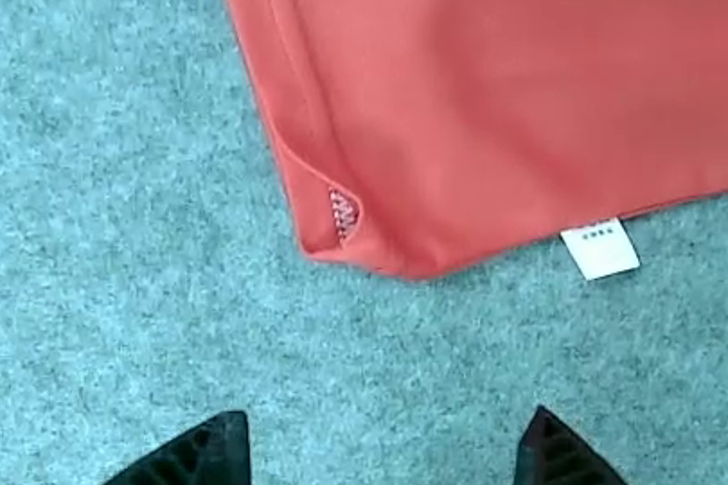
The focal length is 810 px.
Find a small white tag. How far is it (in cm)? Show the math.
Location: (599, 250)
Opposite edges: (572, 257), (631, 242)
Span in the image = √((631 − 572)² + (257 − 242)²) = 61 px
Real span ≈ 1.6 cm
Distance from the camera = focal length × real span / span in the image = 810 × 1.6 / 61 = 21.2 cm
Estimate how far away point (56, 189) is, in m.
0.22
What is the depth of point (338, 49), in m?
0.20
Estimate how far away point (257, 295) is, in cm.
22.5
